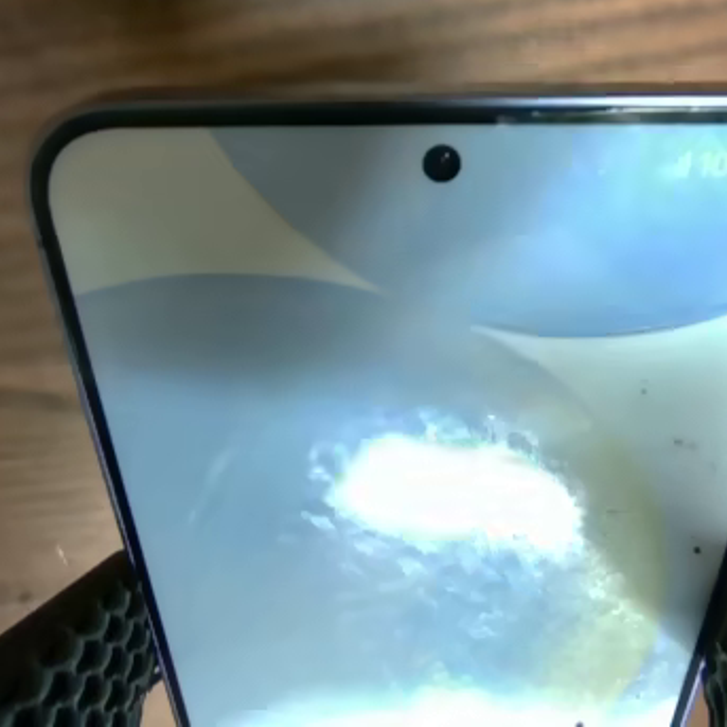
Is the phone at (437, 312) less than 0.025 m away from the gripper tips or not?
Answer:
no
